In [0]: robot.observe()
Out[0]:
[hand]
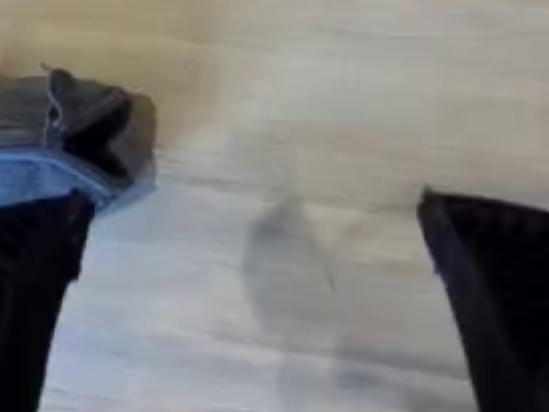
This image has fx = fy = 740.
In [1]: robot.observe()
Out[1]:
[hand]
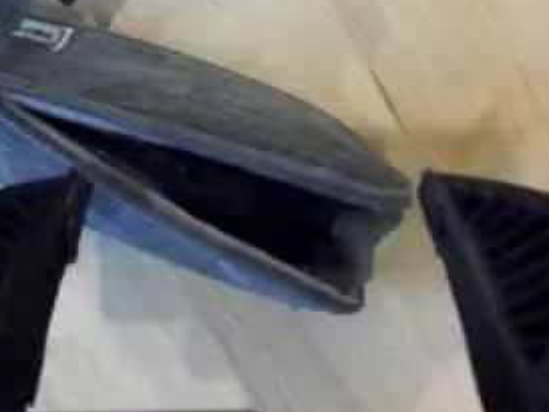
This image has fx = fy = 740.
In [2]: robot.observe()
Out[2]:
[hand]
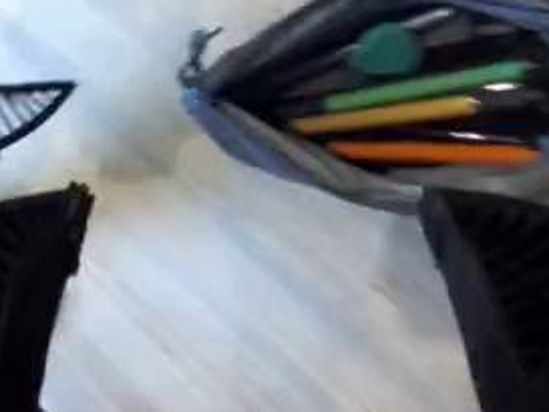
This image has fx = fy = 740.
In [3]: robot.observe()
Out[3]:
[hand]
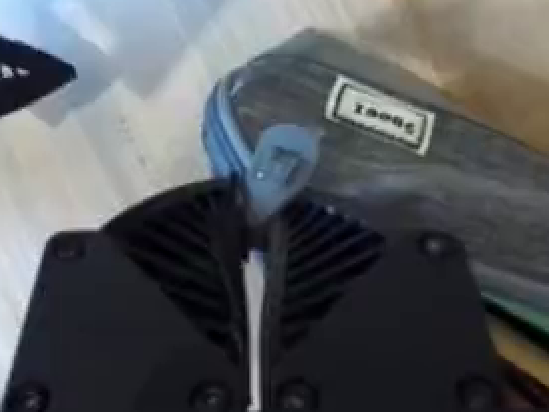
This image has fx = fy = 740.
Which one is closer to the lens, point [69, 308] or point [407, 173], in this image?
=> point [69, 308]
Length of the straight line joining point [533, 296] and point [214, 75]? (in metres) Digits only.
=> 0.168
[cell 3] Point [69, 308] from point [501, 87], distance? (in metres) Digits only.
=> 0.221
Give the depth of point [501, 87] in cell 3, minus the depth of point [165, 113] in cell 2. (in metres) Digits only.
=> -0.215
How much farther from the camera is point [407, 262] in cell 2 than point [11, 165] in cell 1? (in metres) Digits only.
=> 0.149
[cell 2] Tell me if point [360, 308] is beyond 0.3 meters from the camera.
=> yes
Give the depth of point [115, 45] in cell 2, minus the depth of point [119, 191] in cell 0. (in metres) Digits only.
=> 0.110
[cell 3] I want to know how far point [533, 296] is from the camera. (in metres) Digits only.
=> 0.224
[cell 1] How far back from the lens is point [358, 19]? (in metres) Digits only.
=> 0.371
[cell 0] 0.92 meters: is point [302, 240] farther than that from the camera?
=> no
